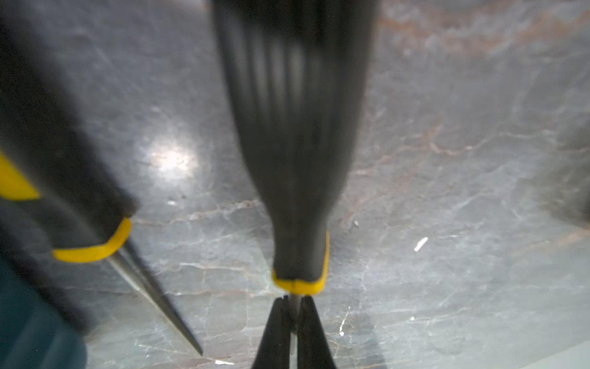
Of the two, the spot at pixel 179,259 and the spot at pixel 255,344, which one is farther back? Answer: the spot at pixel 255,344
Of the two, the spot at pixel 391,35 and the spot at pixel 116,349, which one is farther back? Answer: the spot at pixel 116,349
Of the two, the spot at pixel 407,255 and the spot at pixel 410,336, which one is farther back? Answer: the spot at pixel 410,336
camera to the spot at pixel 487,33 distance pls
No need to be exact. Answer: around 5 centimeters
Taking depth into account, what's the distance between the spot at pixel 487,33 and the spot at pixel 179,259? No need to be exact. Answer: around 11 centimeters
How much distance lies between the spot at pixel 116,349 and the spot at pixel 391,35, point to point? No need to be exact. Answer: around 18 centimeters
